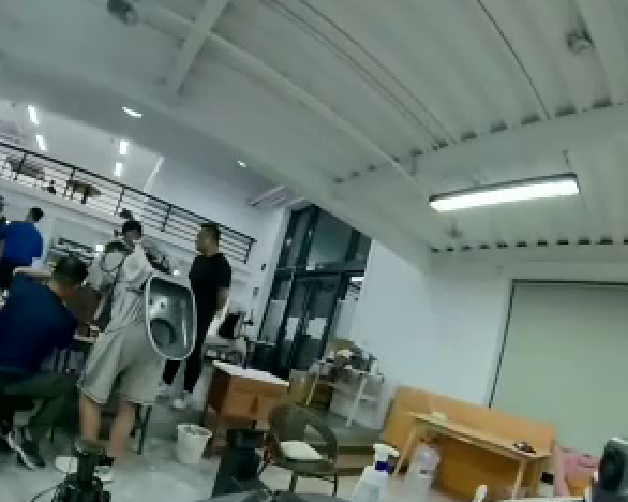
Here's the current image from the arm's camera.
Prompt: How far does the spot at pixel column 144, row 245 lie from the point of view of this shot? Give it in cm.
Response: Around 174.9 centimeters.

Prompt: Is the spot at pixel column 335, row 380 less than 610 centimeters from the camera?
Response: Yes.

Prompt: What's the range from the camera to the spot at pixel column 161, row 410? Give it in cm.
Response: Around 219.6 centimeters.

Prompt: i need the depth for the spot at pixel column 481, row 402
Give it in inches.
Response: Around 128.1 inches.

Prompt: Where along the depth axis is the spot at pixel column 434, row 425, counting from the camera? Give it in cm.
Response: Around 290.5 centimeters.

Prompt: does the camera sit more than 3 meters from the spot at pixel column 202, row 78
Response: No.

